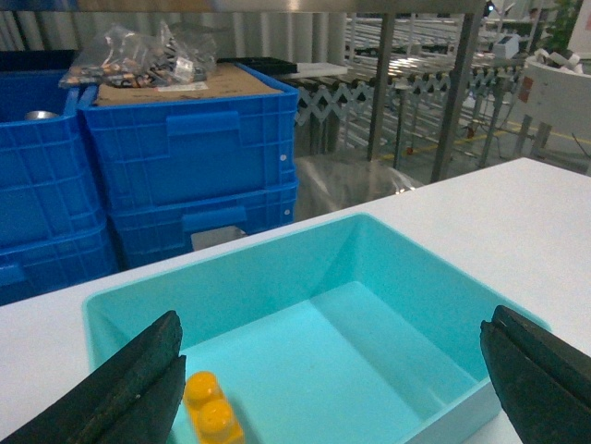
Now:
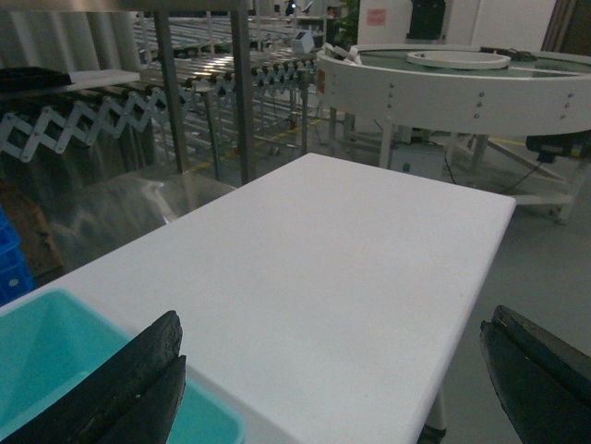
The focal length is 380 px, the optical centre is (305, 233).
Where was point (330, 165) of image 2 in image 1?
[547, 170]
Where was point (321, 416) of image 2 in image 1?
hidden
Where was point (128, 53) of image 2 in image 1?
[336, 50]
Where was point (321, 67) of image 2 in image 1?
[529, 74]
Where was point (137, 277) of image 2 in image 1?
hidden
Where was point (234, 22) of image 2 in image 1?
[466, 24]
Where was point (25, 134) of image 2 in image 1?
hidden
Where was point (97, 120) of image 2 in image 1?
[310, 105]
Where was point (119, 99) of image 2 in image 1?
[330, 88]
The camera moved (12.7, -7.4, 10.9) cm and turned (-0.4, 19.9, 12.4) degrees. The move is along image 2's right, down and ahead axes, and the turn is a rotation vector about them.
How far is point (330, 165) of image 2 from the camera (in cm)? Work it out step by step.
Same point in image 1: (547, 170)
Lens distortion: small
Without the rotation = (547, 170) rotated by (0.4, -19.9, -12.4) degrees = (375, 145)
Disparity in x = 375 − 330 = 45 px
Pixels from centre = 375 − 305 = 70 px
Depth = (focal length × move right − pixels from centre × move ahead) / disparity = (380 × 12.7 − 70 × 10.9) / 45 = (4826 − 763) / 45 = 4063 / 45 = 90.3 cm
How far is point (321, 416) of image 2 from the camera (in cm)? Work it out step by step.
Same point in image 1: hidden, so can't triangulate
Depth ≈ 34.8 cm
